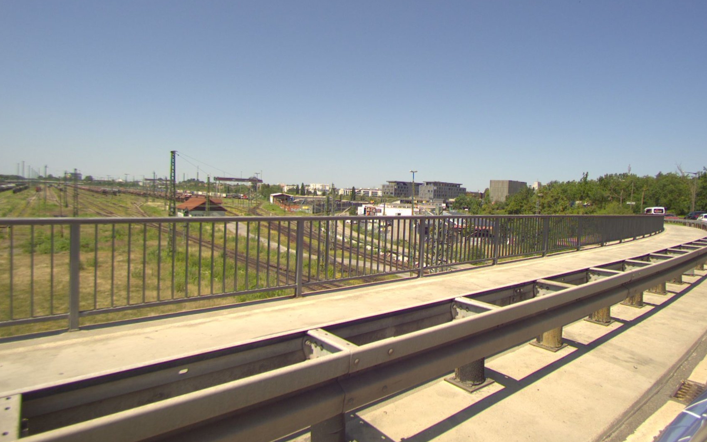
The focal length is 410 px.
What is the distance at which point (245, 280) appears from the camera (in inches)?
1622

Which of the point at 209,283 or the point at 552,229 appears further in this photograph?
the point at 209,283

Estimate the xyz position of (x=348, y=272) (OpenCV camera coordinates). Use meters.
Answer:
(-0.64, 6.02, 50.33)

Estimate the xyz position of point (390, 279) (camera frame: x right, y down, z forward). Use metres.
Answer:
(4.36, 6.56, 48.26)

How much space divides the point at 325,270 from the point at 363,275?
464cm

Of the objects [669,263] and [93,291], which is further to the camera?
[93,291]

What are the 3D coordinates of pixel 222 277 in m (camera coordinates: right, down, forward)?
(-13.45, 5.59, 43.26)

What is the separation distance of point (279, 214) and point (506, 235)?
17.7 ft

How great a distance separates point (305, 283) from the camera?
46.5 m

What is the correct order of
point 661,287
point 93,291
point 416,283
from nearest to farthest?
1. point 661,287
2. point 93,291
3. point 416,283

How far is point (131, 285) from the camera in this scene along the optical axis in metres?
40.9

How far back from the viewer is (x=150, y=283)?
42.4m

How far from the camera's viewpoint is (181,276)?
4420 centimetres

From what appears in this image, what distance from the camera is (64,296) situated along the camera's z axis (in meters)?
36.4

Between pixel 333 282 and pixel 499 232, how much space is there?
39.7 m

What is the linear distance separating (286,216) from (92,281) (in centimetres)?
4458

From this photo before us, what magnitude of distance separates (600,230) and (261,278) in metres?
36.2

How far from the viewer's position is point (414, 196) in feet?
154

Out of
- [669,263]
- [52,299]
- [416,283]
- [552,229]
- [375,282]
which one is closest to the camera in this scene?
[669,263]

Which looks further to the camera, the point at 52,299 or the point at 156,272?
the point at 156,272

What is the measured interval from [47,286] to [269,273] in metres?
20.3

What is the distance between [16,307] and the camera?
32581mm

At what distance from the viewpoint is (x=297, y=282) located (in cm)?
4662
